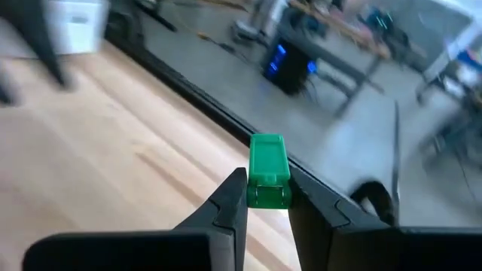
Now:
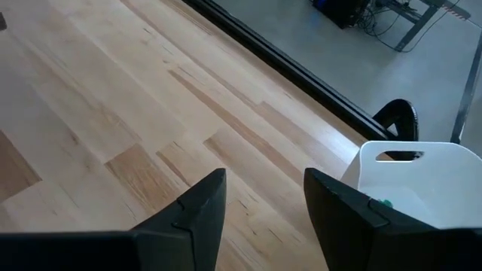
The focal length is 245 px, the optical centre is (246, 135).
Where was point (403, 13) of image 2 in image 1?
[337, 87]
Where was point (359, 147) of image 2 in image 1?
hidden
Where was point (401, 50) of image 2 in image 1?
[339, 117]
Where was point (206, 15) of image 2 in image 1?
[178, 91]
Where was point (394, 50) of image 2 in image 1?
[334, 116]
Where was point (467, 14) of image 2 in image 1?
[381, 89]
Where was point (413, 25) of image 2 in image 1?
[346, 97]
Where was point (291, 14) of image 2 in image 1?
[244, 81]
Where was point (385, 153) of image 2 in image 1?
hidden
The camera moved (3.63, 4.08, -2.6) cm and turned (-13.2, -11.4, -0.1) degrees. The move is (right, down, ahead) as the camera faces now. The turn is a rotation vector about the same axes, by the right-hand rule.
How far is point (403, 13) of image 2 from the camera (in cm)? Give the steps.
Match in image 1: (337, 87)
Lens distortion: small
Corrected for the turn = (337, 87) rotated by (13.2, 11.4, 0.1) degrees = (409, 15)
Shift in x = 409 − 403 = 6 px, too small to triangulate
Depth ≈ 247.9 cm
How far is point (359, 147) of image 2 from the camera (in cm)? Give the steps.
Match in image 1: hidden, so can't triangulate
Depth ≈ 33.9 cm
